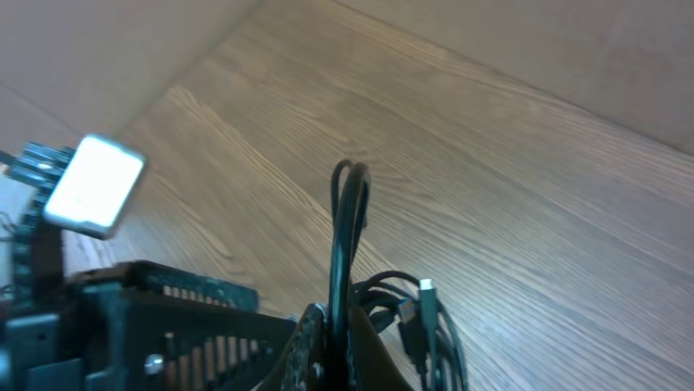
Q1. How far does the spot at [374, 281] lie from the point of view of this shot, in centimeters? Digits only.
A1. 50.4

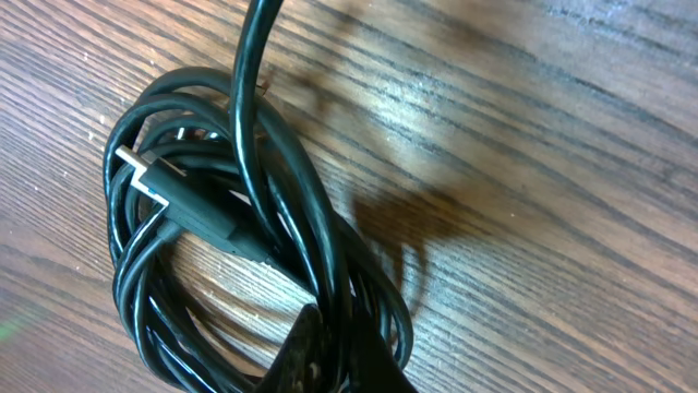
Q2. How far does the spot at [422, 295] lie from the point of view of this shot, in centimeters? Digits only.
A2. 11.8

